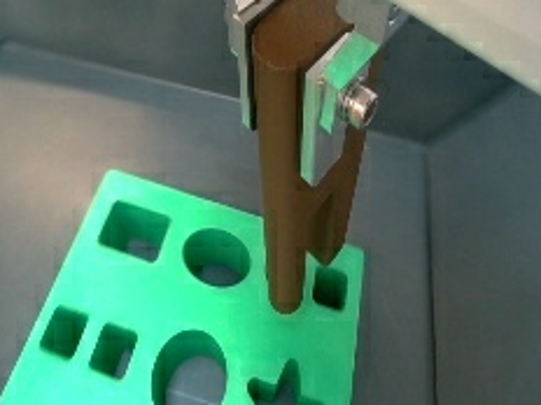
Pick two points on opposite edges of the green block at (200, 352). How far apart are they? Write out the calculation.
True size ≈ 23.4 cm
Opposite edges: (29, 337), (352, 367)
Size in the image = √((352 - 29)² + (367 - 337)²) = 324 px
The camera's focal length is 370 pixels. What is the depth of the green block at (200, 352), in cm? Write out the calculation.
Depth = focal length · true size / size in the image = 370 · 23.4 / 324 = 26.7 cm
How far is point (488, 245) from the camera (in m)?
0.32
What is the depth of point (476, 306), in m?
0.30
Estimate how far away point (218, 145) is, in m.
0.41
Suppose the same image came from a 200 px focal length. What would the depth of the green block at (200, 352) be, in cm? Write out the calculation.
Depth = focal length · true size / size in the image = 200 · 23.4 / 324 = 14.4 cm
